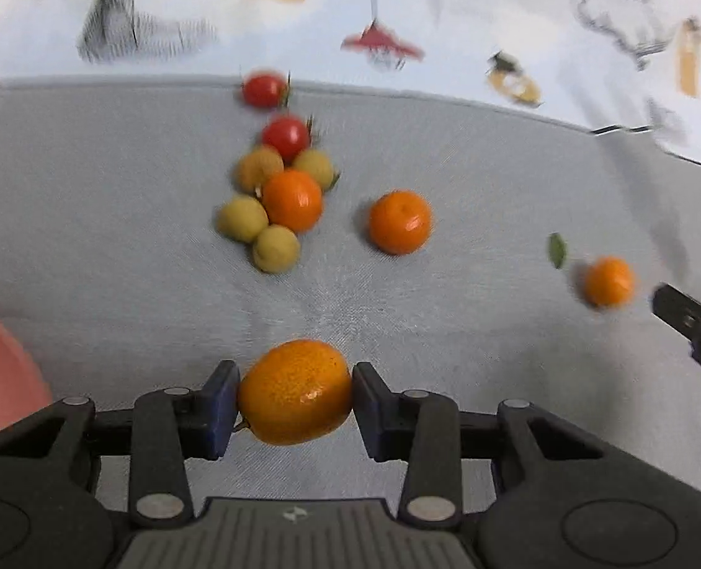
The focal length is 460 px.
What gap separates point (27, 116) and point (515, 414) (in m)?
0.362

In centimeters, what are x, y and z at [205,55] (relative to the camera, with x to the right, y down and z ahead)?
(-11.7, -19.0, 33.5)

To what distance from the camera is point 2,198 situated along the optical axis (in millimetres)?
237

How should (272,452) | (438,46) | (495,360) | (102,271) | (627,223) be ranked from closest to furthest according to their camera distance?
(272,452) < (102,271) < (495,360) < (627,223) < (438,46)

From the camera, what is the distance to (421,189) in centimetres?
32.2

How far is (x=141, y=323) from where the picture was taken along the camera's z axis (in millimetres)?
233

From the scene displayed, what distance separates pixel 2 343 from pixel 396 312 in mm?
219

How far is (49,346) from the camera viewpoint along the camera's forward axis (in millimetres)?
212

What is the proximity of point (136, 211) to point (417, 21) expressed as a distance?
34.2 centimetres

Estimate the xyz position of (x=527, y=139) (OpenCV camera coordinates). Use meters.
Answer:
(0.162, -0.127, 0.379)

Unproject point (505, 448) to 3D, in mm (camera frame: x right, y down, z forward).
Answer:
(33, 34, 89)

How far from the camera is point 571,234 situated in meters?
0.339

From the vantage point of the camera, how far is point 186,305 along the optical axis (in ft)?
0.802

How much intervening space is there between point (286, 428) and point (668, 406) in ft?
1.033

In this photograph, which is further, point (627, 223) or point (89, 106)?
point (627, 223)

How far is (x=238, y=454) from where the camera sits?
0.215 m

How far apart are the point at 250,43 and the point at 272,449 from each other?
323mm

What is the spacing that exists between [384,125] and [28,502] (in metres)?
0.339

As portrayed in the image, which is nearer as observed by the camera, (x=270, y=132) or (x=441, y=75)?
(x=270, y=132)

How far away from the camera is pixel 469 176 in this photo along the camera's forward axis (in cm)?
34.0

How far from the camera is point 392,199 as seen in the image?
278 millimetres

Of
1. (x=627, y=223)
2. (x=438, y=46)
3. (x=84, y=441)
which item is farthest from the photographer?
(x=438, y=46)

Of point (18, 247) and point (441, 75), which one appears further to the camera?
point (441, 75)
